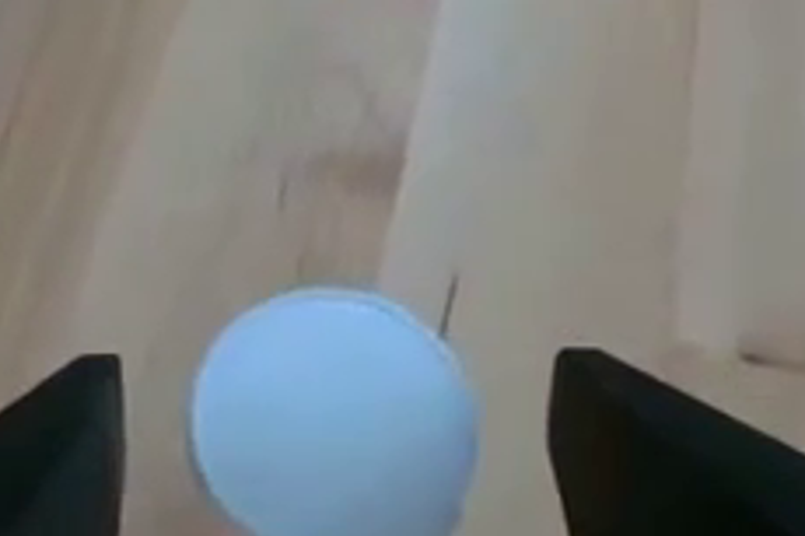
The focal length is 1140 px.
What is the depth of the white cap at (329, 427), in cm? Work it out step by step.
True span ≈ 2.6 cm
Edge pixels: (198, 384), (471, 475)
Apparent span = √((471 − 198)² + (475 − 384)²) = 288 px
Depth = focal length × true span ÷ apparent span = 1140 × 2.6 ÷ 288 = 10.3 cm
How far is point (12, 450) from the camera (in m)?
0.083
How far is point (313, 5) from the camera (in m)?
0.204
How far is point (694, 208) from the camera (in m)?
0.186
